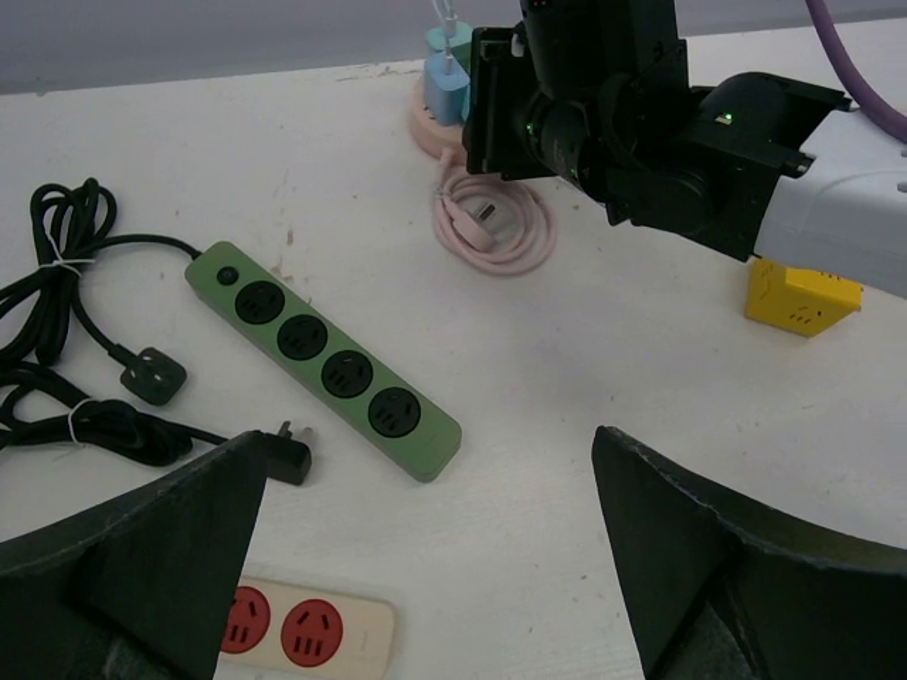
From the fingertips, how far forward (along the gripper axis) is the green power strip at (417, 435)? -> 12.7 cm.
Tell me whether the jaws would still fall short of the black plug at (288, 454) once pushed 5 cm along their axis. Write 1 for yes and 0 for no. -> 1
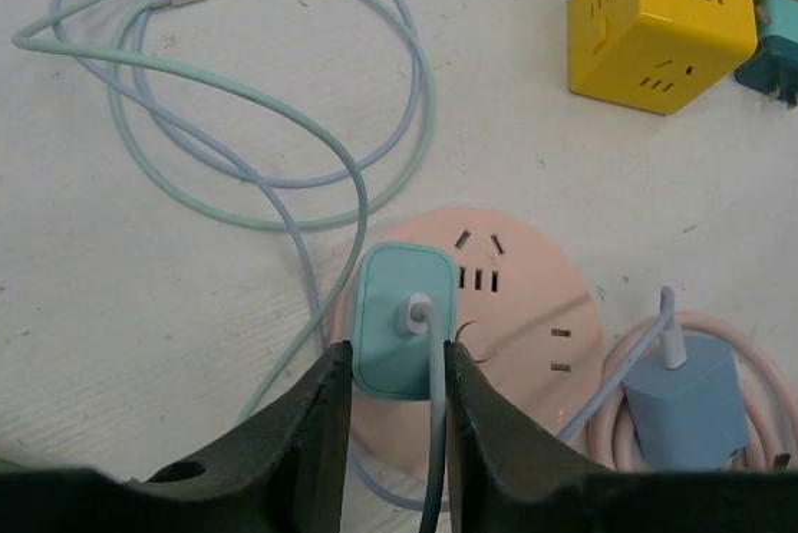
From the fingertips, how far forward (along the gripper axis) is the teal plug at (790, 62)? -> 18.8 cm.
Tell me whether the jaws would still fall short of the round pink socket once pushed 6 cm along their axis. Write 1 for yes and 0 for no. -> 0
